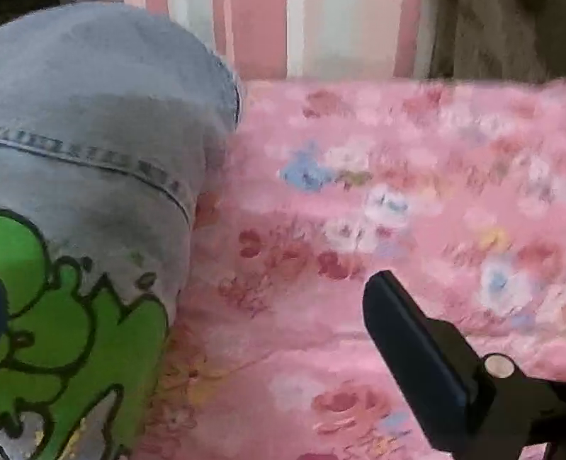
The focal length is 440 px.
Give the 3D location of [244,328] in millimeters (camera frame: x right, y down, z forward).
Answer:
(-19, 52, 228)

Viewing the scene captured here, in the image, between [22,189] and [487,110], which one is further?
[487,110]

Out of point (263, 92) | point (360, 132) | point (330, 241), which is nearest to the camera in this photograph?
point (330, 241)

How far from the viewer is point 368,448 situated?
0.178 metres

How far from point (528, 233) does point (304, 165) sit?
17.8 cm

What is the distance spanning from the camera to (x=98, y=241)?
0.157 metres

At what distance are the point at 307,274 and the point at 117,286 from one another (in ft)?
0.411

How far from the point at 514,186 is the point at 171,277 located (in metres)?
0.268

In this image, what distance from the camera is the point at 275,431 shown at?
185 millimetres

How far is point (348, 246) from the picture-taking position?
0.274 m

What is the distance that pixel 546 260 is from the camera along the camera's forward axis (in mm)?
253

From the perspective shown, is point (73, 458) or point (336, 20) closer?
point (73, 458)

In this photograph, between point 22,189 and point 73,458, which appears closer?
point 73,458

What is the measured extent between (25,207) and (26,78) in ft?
0.241

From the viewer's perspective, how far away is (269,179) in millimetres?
321

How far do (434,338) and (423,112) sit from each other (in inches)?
13.63

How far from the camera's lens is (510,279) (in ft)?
0.815

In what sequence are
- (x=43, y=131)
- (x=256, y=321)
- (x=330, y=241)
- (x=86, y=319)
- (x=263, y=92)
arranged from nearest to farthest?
(x=86, y=319), (x=43, y=131), (x=256, y=321), (x=330, y=241), (x=263, y=92)

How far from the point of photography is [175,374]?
0.204 m

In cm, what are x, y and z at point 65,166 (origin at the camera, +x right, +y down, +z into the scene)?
(-8.9, -2.4, 16.2)

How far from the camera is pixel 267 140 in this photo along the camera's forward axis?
358 mm

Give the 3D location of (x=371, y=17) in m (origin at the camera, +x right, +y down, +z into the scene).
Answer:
(0.199, -0.418, 0.805)

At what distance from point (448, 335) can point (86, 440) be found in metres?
0.116
